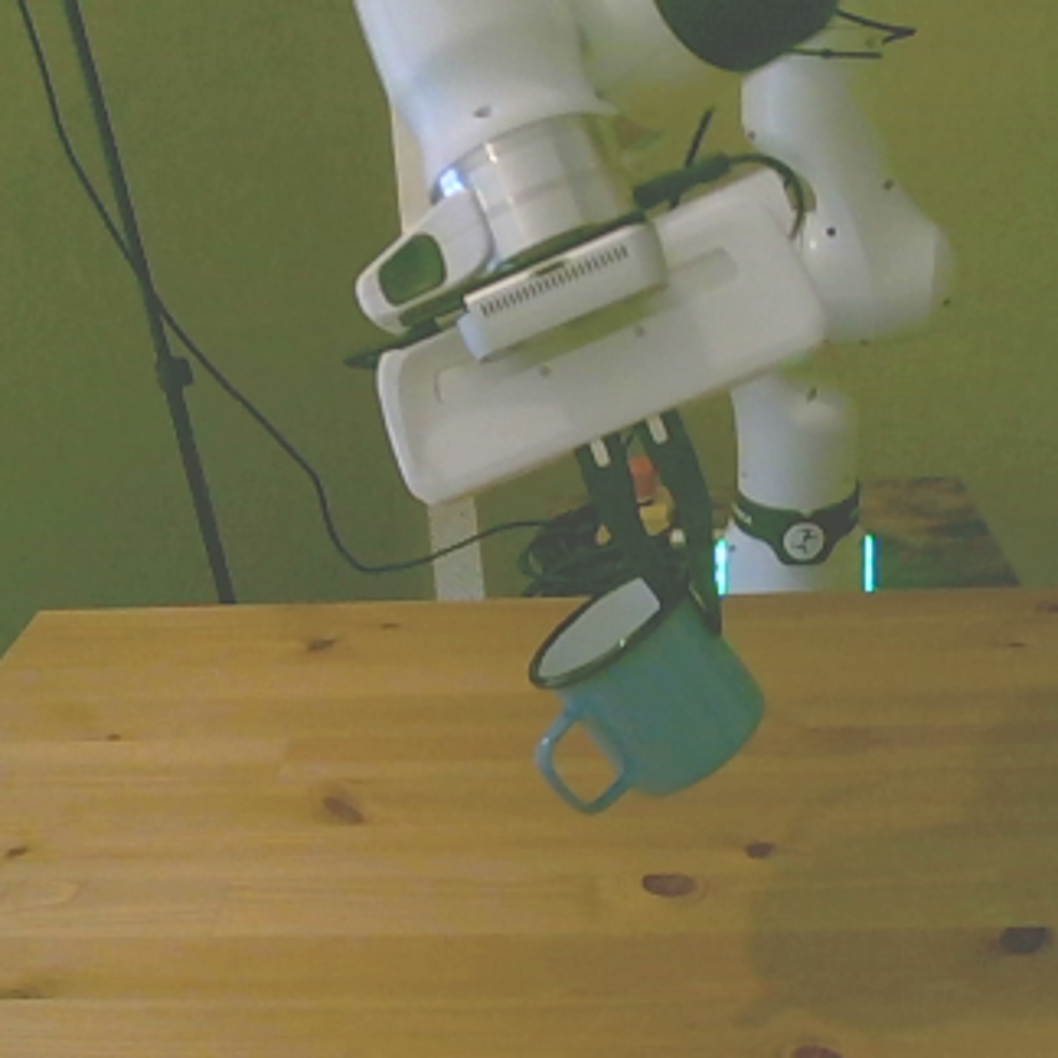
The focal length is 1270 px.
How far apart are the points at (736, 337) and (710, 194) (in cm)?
6.1
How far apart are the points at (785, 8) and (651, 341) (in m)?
0.146
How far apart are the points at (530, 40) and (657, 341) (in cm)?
13.1
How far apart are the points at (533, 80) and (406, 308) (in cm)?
10.6
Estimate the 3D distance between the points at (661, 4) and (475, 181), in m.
0.111
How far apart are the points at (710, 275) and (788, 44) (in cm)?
10.5
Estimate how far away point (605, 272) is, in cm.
54.5
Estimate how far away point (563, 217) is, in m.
0.526
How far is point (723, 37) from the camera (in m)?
0.541
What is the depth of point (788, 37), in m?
0.543
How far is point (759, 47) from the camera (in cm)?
54.6
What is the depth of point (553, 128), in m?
0.524
